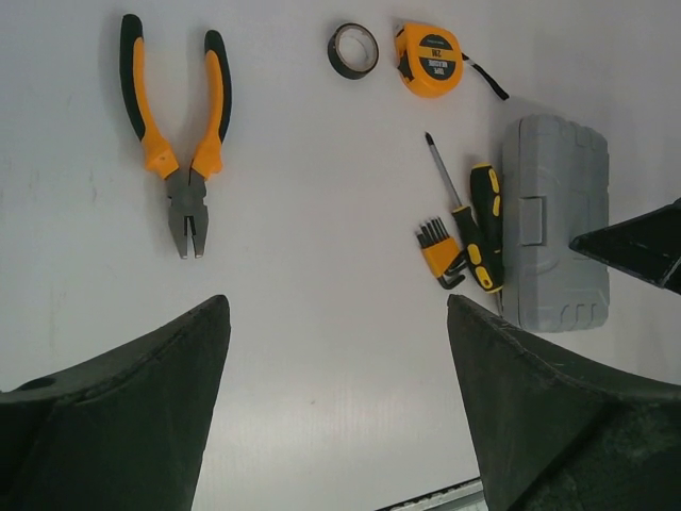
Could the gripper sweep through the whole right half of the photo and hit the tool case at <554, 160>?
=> yes
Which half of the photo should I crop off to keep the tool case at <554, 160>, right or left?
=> left
